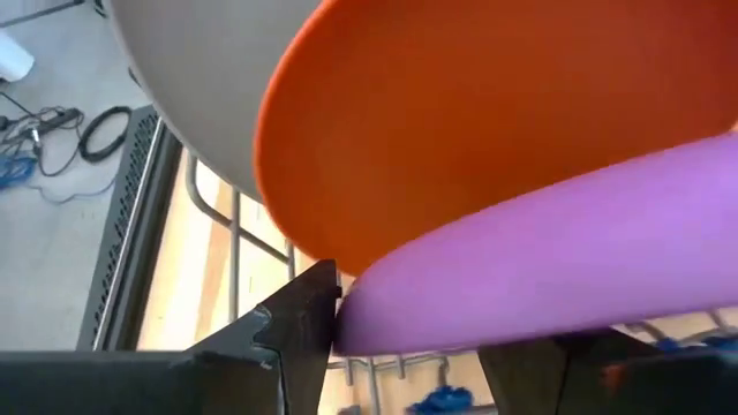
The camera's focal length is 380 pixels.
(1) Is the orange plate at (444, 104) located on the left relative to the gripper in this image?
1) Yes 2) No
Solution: 2) No
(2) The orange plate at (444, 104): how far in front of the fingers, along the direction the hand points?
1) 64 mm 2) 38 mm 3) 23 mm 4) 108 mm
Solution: 2) 38 mm
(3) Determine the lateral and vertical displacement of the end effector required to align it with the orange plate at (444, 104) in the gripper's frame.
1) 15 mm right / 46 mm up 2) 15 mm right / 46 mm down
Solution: 1) 15 mm right / 46 mm up
